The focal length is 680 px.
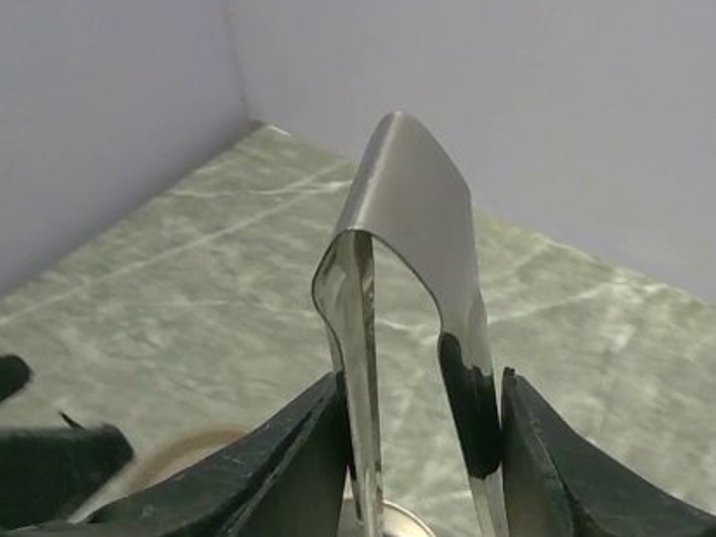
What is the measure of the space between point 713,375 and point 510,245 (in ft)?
0.650

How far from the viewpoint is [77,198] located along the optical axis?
0.655 m

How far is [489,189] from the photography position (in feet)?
1.996

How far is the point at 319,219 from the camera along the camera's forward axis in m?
0.632

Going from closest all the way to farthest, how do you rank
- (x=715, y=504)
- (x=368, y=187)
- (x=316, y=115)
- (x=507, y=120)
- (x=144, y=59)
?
(x=368, y=187) → (x=715, y=504) → (x=507, y=120) → (x=144, y=59) → (x=316, y=115)

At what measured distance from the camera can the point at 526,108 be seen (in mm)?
542

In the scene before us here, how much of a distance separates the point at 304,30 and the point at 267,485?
2.050 ft

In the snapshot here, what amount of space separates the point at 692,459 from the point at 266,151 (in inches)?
19.66

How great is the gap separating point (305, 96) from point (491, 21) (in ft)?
0.793

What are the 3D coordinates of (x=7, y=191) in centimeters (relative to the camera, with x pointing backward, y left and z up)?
(-60.5, 28.7, 6.3)

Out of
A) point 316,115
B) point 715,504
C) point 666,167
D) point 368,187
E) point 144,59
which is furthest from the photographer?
point 316,115

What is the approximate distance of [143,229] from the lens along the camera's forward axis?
0.647 m

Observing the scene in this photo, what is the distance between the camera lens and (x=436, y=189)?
141 millimetres

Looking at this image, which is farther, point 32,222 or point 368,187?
point 32,222

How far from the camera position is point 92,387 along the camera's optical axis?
0.518 metres

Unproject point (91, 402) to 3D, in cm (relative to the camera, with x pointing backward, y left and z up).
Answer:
(-50.7, 18.8, -9.6)

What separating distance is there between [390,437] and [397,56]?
33.2 centimetres

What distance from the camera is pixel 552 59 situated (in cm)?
50.4

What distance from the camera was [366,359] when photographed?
126mm

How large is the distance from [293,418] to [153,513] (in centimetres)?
4.0

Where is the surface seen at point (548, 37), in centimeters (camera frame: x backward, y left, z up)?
(-49.5, -14.0, 17.0)

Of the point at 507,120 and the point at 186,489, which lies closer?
the point at 186,489

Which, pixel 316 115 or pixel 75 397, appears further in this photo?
pixel 316 115
